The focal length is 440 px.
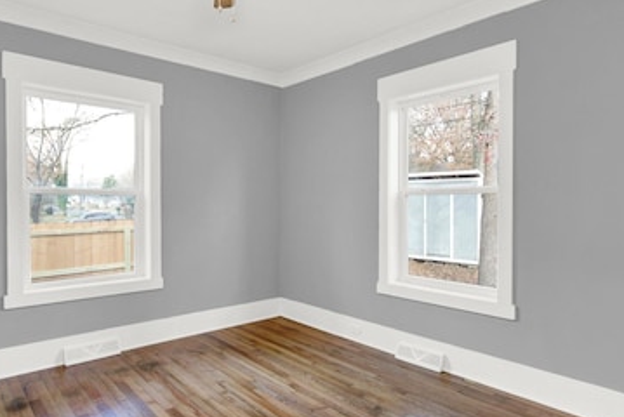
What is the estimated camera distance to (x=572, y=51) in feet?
8.90

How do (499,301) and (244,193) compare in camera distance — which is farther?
(244,193)

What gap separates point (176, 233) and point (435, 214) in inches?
93.6

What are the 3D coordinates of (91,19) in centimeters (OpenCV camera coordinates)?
(-177, -151, 349)

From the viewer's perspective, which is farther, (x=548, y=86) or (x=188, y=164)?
(x=188, y=164)

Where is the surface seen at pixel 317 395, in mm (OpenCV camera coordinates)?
(34, 1249, 2979)

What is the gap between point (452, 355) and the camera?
3.35m

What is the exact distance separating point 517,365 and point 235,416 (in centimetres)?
187

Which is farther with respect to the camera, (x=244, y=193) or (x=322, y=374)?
(x=244, y=193)

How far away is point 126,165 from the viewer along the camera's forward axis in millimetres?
3978

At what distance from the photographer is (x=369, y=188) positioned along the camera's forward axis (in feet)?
13.3

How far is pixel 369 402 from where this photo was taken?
9.43 feet

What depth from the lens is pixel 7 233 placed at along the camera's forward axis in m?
3.24

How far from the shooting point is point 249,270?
473cm

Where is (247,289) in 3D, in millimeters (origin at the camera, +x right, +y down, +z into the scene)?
(-686, 857, 4710)

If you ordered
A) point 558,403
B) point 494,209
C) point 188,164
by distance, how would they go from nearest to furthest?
point 558,403
point 494,209
point 188,164

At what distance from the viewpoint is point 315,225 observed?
15.0ft

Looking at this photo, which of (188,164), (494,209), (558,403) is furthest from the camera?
(188,164)

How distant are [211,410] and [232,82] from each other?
3.13 m

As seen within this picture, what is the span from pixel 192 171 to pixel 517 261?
116 inches

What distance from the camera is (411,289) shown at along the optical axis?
12.0ft

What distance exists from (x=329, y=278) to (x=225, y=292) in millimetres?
1079

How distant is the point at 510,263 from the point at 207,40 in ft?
10.1
